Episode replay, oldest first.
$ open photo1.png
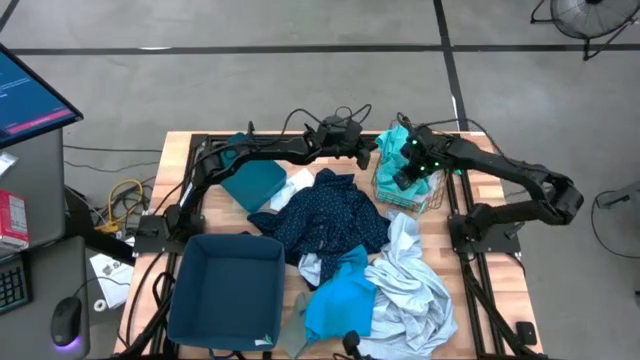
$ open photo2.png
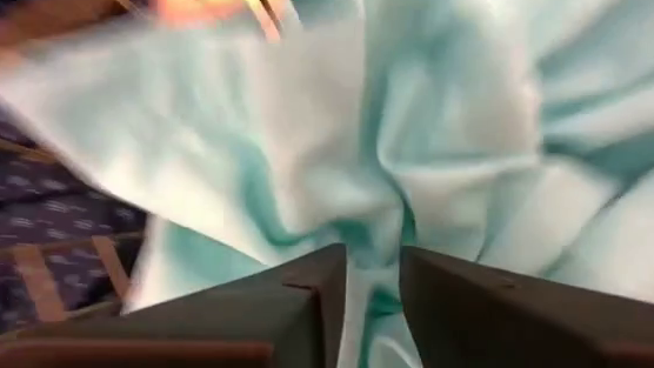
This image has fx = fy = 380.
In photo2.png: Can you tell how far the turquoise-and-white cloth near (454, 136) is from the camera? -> ~10.8 cm
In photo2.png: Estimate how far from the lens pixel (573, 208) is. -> ~10.4 cm
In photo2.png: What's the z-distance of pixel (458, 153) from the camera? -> ~10.8 cm
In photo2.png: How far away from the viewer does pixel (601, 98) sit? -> ~10.4 cm
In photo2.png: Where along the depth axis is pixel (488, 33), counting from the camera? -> ~10.3 cm
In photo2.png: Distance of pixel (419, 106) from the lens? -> ~11.0 cm
